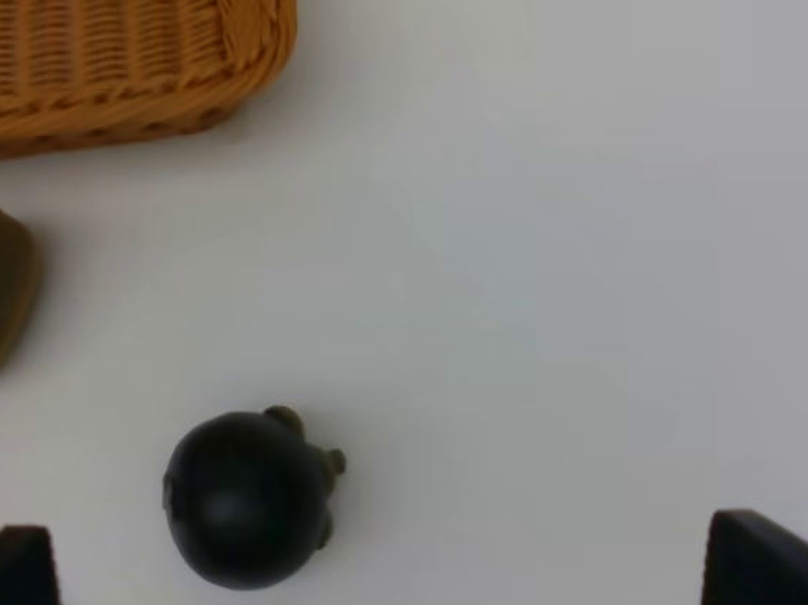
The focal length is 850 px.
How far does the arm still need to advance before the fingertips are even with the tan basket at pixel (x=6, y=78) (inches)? 12.4 inches forward.
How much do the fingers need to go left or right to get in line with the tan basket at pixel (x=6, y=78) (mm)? Looks like 163 millimetres to the left.
